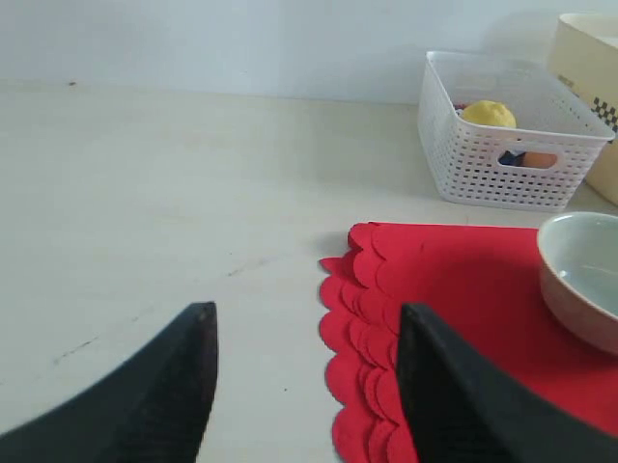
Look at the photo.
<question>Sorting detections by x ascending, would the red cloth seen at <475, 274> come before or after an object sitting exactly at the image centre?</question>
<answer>After</answer>
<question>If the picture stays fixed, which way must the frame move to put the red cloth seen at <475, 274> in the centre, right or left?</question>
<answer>Right</answer>
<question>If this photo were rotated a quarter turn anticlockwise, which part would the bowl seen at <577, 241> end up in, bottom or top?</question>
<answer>Top</answer>
